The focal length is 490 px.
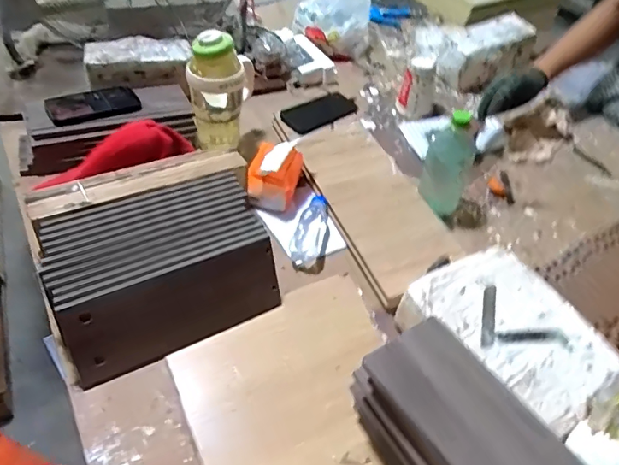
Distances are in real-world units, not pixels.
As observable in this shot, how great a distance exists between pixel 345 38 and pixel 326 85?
148mm

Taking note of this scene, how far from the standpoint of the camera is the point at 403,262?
32.82 inches

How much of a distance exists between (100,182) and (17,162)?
0.865 feet

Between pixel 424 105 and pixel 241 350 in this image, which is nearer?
pixel 241 350

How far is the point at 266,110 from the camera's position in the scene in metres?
1.21

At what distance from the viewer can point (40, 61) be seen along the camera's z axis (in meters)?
1.20

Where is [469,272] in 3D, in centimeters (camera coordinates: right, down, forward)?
(23.9, 5.9, 73.1)

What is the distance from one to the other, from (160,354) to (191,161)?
332mm

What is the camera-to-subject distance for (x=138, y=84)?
3.660ft

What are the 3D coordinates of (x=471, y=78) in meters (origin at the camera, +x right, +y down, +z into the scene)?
(0.397, -0.378, 1.201)

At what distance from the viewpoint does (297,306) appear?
79.0cm

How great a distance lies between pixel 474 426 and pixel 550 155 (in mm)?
756

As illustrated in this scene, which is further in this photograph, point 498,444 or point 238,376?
point 238,376

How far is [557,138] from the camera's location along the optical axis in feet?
3.58

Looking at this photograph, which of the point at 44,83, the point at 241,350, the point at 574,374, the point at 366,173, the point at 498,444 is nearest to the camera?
the point at 498,444

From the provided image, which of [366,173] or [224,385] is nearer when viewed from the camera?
[224,385]

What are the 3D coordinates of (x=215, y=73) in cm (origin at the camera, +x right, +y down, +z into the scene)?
(-18.0, -30.2, 93.3)

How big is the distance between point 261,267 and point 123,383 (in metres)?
0.25

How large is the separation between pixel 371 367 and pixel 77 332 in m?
0.38

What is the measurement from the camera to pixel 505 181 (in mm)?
1011

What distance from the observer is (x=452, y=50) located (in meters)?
1.22

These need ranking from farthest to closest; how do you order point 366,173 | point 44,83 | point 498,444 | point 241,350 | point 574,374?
point 44,83
point 366,173
point 241,350
point 574,374
point 498,444

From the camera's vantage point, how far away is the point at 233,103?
3.139ft
